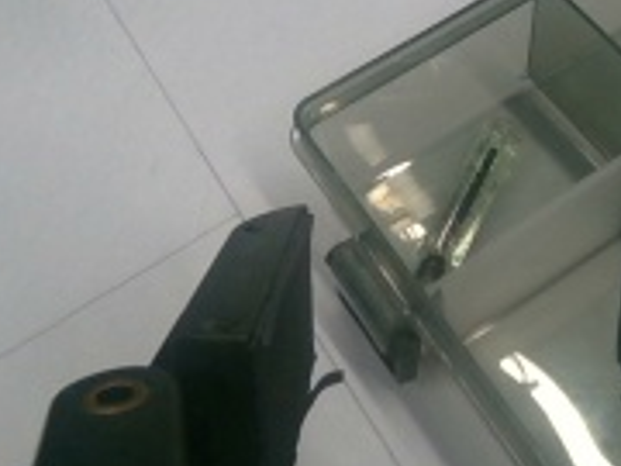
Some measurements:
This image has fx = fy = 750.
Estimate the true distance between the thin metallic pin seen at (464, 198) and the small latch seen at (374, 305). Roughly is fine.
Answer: Around 0.04 m.
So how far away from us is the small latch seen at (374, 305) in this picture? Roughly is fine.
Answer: Estimated at 0.14 m.
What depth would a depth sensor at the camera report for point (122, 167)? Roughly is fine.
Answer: Maybe 0.21 m.
